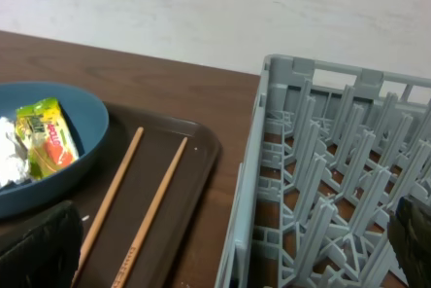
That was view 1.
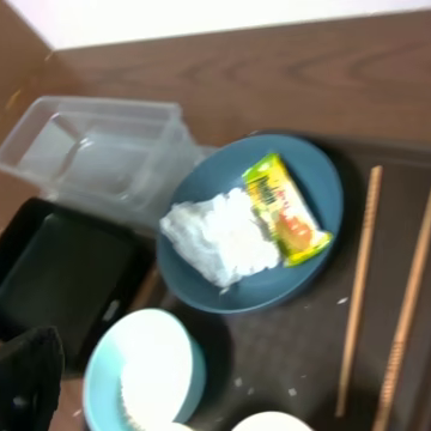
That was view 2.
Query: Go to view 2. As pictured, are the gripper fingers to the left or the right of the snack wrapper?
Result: left
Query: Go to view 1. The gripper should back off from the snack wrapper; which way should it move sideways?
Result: right
